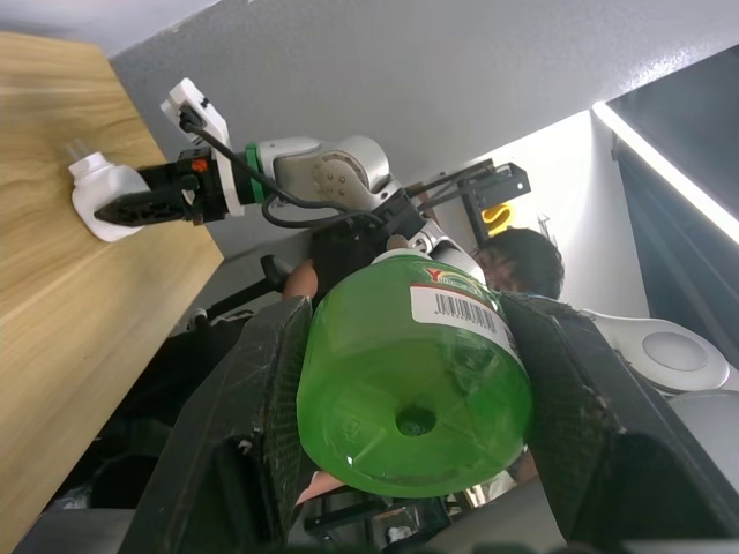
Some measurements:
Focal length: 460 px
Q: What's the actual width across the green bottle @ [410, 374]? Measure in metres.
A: 0.039 m
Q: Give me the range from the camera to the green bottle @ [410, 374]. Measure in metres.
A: 0.074 m, roughly.
